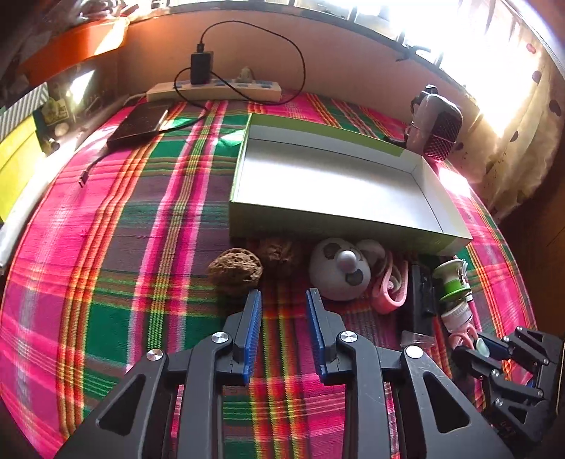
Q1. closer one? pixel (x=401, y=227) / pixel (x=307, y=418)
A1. pixel (x=307, y=418)

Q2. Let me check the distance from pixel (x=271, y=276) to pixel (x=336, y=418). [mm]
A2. 104

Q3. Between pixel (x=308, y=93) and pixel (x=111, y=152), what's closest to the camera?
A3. pixel (x=111, y=152)

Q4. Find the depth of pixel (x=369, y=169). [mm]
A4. 250

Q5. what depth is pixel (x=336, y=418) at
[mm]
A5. 94

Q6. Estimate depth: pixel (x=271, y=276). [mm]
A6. 144

